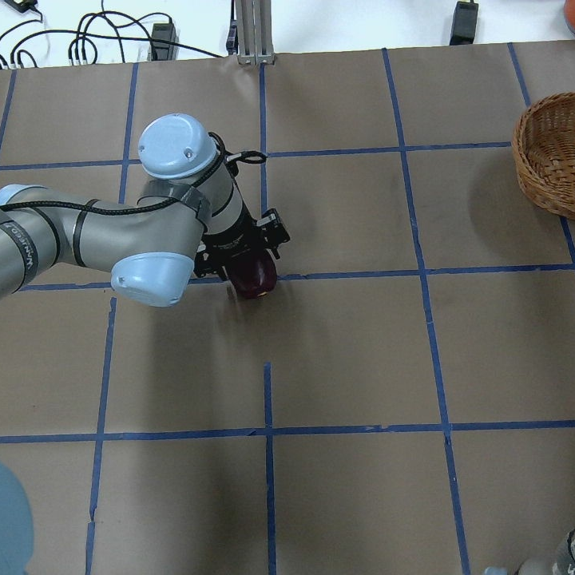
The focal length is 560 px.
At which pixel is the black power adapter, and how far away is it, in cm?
(160, 51), 116.9 cm
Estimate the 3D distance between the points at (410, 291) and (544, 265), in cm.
21.3
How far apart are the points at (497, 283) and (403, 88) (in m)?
0.412
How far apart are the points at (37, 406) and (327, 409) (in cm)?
42.3
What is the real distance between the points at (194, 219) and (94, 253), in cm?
10.8
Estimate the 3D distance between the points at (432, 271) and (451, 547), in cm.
39.3
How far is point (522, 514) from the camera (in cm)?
72.4
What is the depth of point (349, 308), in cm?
85.7
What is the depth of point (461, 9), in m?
1.178
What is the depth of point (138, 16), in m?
1.238
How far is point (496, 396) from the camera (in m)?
0.791
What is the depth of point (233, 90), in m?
1.046
